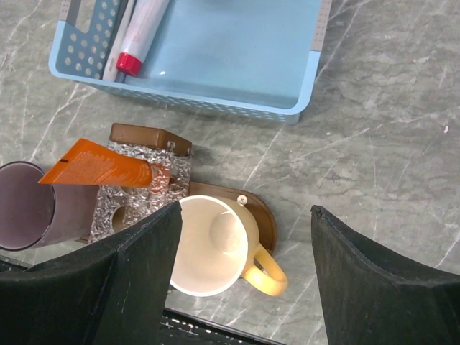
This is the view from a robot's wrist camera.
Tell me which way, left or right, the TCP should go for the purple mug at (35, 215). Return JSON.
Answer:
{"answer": "left"}
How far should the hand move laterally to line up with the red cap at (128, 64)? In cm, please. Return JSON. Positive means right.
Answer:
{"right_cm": -15.7}
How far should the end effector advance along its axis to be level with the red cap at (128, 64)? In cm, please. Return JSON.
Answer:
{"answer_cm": 27.4}
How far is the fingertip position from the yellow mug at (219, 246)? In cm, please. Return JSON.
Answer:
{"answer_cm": 20.9}
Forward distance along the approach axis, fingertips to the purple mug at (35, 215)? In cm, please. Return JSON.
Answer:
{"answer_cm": 11.1}
